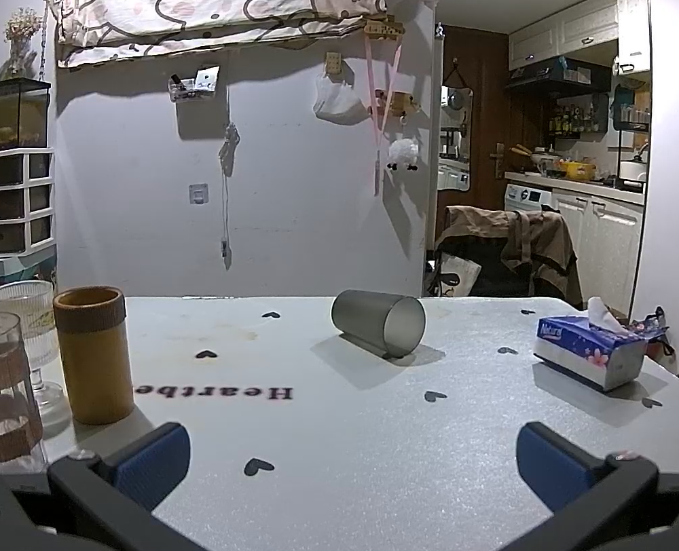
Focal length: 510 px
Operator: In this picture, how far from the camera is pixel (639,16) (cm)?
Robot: 173.1 cm
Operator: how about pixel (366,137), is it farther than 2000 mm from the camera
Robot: nope
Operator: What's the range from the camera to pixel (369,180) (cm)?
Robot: 140.2 cm
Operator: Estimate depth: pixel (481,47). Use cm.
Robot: 330.1 cm
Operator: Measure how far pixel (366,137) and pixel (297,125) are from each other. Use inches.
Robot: 7.5 in
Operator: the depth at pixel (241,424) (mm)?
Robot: 451 mm
